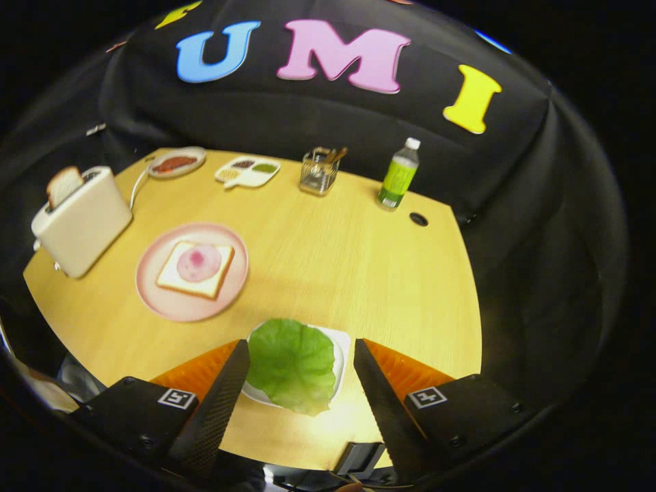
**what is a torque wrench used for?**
it's used to tighten bolts or nuts to a specific torque.

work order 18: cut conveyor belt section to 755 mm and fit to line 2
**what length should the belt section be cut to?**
755 mm

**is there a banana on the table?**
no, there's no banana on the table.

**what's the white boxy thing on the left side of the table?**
it's a toaster.

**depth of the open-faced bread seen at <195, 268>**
around 300 mm

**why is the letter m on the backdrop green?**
the letter m is actually pink, not green.

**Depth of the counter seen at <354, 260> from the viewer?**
around 403 mm

